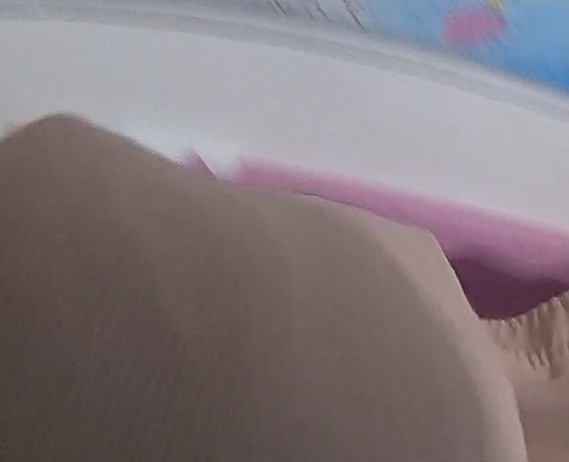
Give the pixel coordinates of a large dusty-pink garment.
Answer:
(202, 422)

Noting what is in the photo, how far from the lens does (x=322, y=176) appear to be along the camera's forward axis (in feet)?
1.127

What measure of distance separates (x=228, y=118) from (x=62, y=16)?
0.143 m

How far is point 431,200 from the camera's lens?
34.4 centimetres

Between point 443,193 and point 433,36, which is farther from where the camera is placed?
point 443,193

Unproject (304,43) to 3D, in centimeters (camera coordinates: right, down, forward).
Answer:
(1.0, -11.8, 29.2)

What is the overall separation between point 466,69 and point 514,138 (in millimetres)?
62

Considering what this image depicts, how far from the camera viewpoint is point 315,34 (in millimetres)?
288

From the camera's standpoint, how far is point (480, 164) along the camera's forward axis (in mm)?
323

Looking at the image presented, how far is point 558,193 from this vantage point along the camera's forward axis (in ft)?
1.072

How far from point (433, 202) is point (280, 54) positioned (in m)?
0.152

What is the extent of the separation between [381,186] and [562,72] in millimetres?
151

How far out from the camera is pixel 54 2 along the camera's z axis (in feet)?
0.935

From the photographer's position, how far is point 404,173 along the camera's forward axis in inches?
13.24

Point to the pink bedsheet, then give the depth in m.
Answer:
[506,254], 0.341 m

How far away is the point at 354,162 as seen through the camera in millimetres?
336

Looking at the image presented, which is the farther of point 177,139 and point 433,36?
point 177,139

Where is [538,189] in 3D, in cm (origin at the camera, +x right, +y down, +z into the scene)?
(18.8, -3.3, 32.7)
